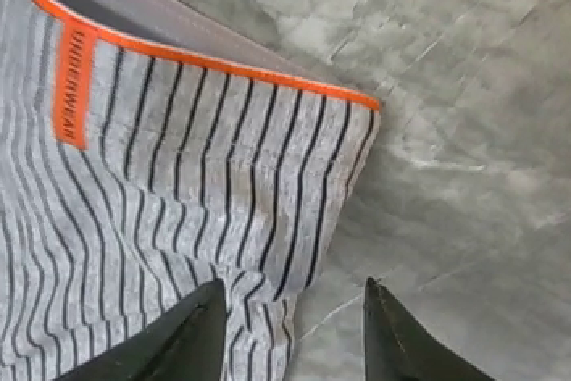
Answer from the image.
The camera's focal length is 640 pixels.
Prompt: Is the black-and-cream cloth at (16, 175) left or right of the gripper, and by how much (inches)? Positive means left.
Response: 3.4

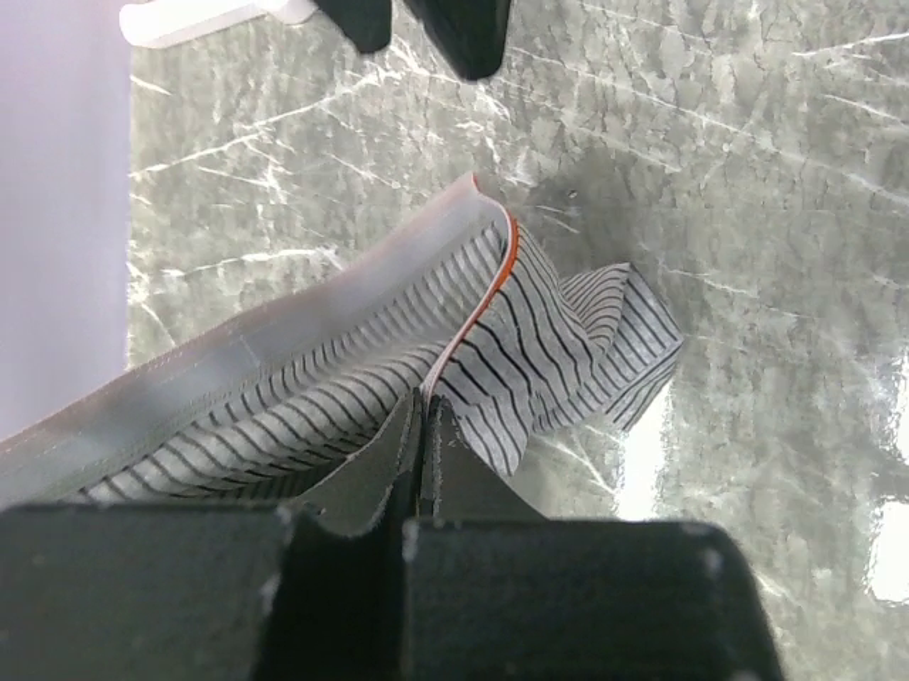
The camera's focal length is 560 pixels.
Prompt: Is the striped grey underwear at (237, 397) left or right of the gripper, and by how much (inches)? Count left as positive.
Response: 2.7

